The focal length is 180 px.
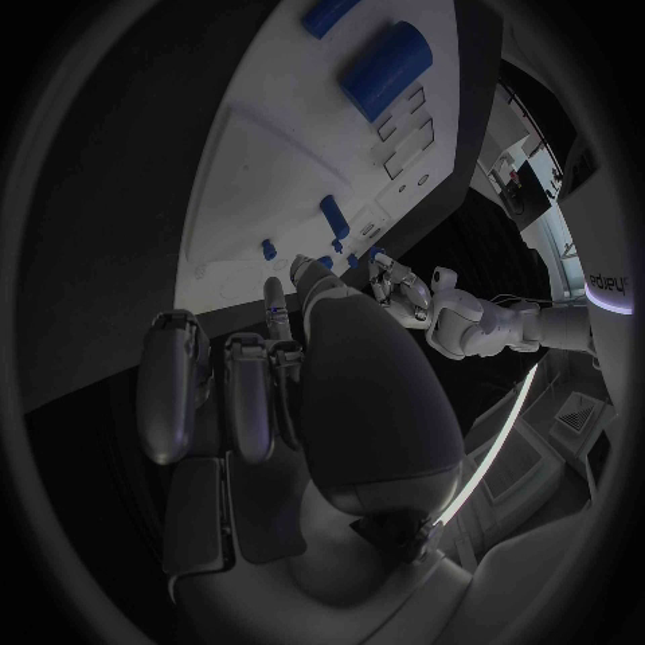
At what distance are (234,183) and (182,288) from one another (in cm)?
12.7

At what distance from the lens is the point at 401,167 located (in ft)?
0.556

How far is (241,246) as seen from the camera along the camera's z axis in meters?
0.160

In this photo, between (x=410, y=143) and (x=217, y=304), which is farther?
(x=217, y=304)

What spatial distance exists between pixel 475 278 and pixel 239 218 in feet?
4.654

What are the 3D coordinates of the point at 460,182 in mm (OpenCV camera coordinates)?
(377, -298, 335)

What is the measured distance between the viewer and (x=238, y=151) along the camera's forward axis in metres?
0.088

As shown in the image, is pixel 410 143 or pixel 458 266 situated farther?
pixel 458 266

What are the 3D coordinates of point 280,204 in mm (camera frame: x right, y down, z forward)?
(-34, -84, 147)

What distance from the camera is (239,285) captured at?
24.5cm

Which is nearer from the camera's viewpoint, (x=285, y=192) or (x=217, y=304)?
(x=285, y=192)

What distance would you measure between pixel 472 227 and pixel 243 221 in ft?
4.974

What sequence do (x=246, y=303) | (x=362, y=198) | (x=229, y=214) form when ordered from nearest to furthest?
1. (x=229, y=214)
2. (x=362, y=198)
3. (x=246, y=303)

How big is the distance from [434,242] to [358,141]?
1.211 meters

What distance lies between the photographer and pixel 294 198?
0.492 ft

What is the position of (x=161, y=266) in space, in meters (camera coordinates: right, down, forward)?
(-0.154, -0.044, 0.135)

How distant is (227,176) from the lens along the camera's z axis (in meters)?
0.097

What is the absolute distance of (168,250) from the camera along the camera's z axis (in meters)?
0.128

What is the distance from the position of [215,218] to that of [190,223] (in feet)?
0.083

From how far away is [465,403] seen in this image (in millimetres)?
908

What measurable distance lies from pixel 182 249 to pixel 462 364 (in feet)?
4.602

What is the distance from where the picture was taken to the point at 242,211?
0.128 metres

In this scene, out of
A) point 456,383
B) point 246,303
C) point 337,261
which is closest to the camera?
point 246,303
